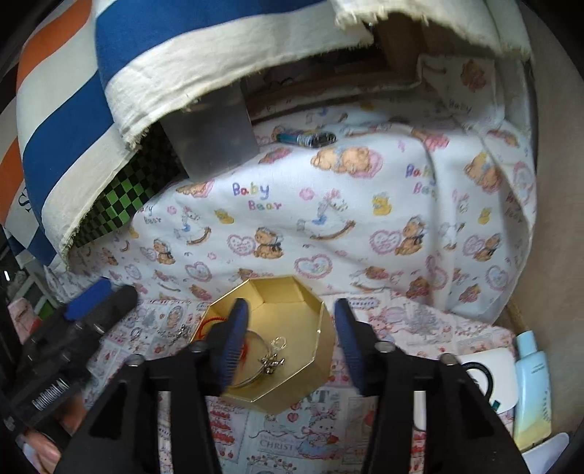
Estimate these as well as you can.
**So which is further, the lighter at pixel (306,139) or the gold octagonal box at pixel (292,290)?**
I think the gold octagonal box.

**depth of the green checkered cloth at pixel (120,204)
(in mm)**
Its depth is about 182 millimetres.

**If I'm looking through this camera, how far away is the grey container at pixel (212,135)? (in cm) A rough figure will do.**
It's 16 centimetres away.

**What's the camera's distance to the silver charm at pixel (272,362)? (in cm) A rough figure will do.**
17 centimetres from the camera.

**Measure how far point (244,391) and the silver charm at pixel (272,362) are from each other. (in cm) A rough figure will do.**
approx 4 centimetres

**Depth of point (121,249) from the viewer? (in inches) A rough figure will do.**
Around 9 inches.

